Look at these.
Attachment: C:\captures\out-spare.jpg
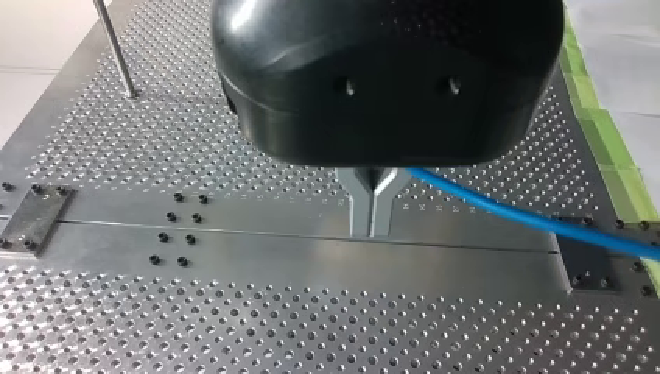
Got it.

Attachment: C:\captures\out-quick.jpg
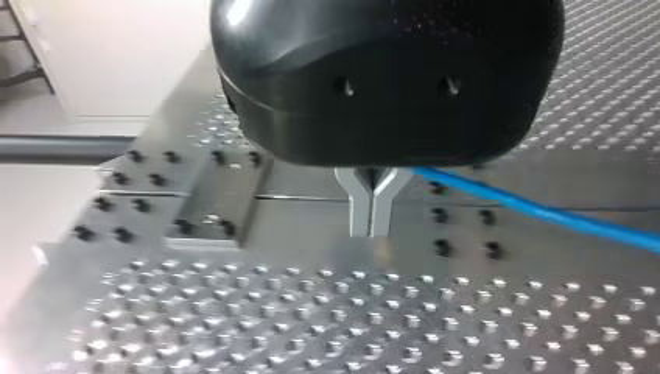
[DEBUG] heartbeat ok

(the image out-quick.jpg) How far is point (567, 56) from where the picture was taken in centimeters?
48.6 cm.

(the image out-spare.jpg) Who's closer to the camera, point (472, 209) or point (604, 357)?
Point (604, 357).

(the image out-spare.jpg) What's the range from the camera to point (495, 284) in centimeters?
50.7 cm.

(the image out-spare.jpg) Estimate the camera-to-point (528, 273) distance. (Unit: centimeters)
51.8 cm.

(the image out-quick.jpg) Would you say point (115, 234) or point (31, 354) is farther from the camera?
Point (115, 234).

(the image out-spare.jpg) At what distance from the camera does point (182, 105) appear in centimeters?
69.2 cm.

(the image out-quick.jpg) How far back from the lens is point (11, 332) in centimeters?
26.7 cm.

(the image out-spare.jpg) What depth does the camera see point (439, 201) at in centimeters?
58.2 cm.

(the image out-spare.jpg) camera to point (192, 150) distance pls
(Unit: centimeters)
63.1 cm.

